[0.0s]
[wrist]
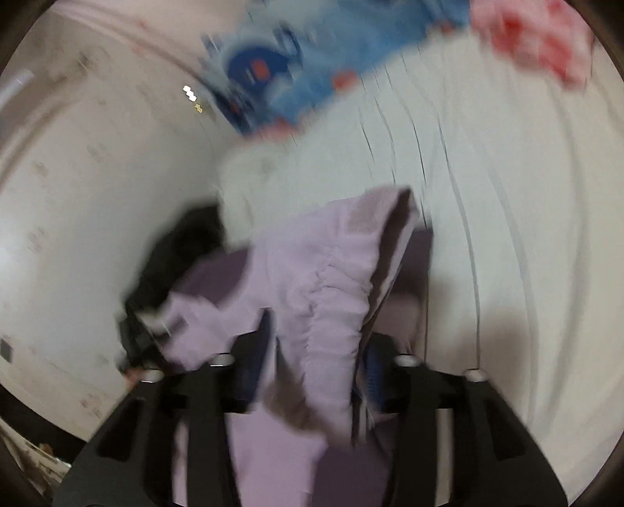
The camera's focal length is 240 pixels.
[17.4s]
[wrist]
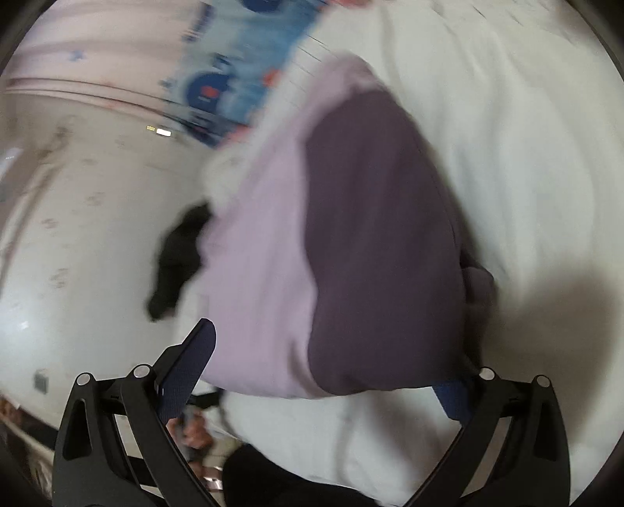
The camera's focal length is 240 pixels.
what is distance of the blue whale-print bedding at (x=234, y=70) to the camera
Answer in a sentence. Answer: In camera coordinates, the blue whale-print bedding at (x=234, y=70) has a depth of 0.783 m.
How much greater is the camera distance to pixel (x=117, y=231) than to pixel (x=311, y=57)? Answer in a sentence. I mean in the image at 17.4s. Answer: Pixel (x=117, y=231) is farther from the camera than pixel (x=311, y=57) by 0.516 m.
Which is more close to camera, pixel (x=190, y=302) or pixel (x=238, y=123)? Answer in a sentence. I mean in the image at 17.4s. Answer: When pixel (x=190, y=302) and pixel (x=238, y=123) are compared by distance to the camera, the closer is pixel (x=190, y=302).
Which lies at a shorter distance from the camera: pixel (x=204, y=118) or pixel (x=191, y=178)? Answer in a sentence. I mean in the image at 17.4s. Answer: Out of pixel (x=204, y=118) and pixel (x=191, y=178), closest to the camera is pixel (x=204, y=118).
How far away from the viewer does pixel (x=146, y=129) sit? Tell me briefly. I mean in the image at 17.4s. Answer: The scene depth at pixel (x=146, y=129) is 1.088 m.
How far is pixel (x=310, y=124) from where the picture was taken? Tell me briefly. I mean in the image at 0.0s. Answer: Pixel (x=310, y=124) sits 0.754 m from the camera.
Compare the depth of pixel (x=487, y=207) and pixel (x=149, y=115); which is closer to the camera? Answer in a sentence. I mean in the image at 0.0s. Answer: For pixel (x=487, y=207) versus pixel (x=149, y=115), closer to the camera is pixel (x=487, y=207).
